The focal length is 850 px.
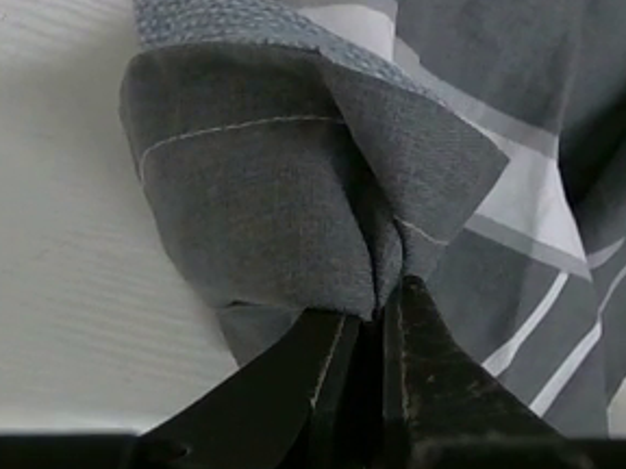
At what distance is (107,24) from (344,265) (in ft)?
0.618

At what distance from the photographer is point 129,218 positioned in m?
0.296

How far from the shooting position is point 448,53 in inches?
12.15

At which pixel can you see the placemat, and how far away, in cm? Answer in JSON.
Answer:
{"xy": [531, 98], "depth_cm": 33.3}

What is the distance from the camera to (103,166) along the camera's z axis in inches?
11.46

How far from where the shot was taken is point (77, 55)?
284 mm

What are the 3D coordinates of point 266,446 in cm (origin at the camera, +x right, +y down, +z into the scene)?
(-0.4, 1.9, 7.6)

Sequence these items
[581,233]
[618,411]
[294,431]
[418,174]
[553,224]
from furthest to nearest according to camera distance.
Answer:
[618,411]
[581,233]
[553,224]
[418,174]
[294,431]

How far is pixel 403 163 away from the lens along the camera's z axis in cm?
13.8

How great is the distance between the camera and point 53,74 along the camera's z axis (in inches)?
11.09

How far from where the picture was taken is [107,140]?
0.291 metres

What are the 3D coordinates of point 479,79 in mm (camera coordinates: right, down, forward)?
(64, -60, 321)

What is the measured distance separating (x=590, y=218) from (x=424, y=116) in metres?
0.247

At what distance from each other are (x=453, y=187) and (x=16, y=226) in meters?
0.178

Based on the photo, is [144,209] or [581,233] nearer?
[144,209]

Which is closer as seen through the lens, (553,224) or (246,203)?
(246,203)

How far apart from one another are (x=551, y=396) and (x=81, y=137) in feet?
0.609

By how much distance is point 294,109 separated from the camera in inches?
5.66
